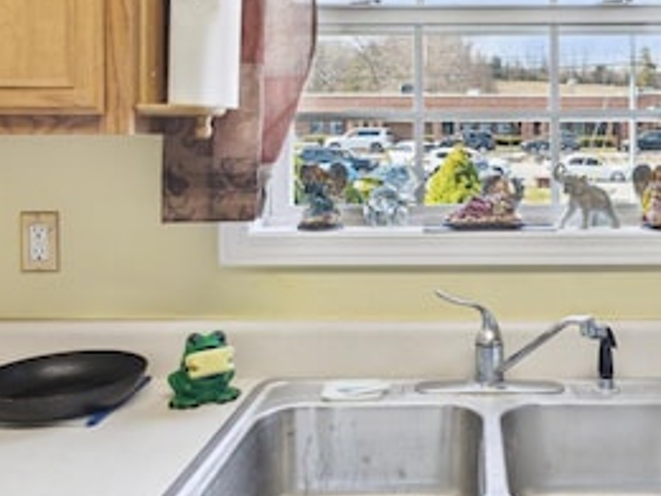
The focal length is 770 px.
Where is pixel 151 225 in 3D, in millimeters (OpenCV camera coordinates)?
(-341, -54, 1633)

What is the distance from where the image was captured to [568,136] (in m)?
1.62

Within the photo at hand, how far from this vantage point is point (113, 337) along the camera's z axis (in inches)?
64.0

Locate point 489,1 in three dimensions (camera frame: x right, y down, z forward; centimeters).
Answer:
(35, -54, 160)

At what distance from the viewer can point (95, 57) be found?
49.4 inches

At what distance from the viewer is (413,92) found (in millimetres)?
1666

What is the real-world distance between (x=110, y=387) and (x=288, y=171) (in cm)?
55

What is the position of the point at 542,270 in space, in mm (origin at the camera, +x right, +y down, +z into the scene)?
(435, 46, 1526)

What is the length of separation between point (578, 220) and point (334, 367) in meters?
0.59

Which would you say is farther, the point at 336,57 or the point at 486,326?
the point at 336,57

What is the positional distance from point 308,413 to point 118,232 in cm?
54

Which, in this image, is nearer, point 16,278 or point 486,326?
point 486,326

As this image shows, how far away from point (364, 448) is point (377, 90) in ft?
2.44

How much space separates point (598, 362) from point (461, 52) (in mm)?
718

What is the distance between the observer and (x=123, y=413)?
4.77 ft

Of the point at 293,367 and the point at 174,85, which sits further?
the point at 293,367

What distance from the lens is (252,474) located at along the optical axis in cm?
136

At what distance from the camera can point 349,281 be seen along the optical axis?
160 centimetres

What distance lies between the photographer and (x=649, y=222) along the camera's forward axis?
4.97 ft

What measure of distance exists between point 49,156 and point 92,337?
0.37 m

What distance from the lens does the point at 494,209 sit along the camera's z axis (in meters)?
1.59
